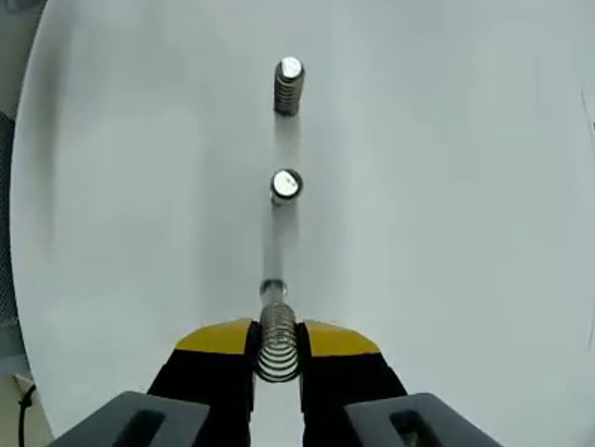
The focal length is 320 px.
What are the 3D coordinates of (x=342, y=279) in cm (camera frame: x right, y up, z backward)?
(2.9, -3.7, -20.3)

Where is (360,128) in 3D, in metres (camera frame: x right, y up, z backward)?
(0.043, 0.063, -0.203)

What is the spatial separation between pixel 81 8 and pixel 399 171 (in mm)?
301

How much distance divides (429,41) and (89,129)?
272 mm

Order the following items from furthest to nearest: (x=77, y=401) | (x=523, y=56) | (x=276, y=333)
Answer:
1. (x=523, y=56)
2. (x=77, y=401)
3. (x=276, y=333)

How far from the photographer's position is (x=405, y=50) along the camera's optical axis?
20.6 cm

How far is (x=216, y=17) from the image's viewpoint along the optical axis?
194 mm

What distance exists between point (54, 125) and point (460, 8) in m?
0.362

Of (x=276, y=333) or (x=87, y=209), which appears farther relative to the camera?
(x=87, y=209)

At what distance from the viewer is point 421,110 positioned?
0.678 ft

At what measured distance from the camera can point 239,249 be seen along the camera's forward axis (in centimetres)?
19.7

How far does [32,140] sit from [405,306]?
0.311 metres

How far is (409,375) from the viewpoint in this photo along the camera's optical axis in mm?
208

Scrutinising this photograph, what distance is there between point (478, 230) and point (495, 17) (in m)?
0.207

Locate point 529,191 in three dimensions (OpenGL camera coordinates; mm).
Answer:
(197, 20, -216)

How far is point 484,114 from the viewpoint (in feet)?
0.694

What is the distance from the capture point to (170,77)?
19.2 centimetres

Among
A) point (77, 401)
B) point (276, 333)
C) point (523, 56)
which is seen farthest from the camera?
point (523, 56)

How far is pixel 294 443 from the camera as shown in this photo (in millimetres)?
202

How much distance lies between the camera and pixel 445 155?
0.208 meters

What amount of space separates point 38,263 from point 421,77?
32.7cm

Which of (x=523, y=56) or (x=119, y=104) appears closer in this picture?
(x=119, y=104)

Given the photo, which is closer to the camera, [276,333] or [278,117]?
[276,333]
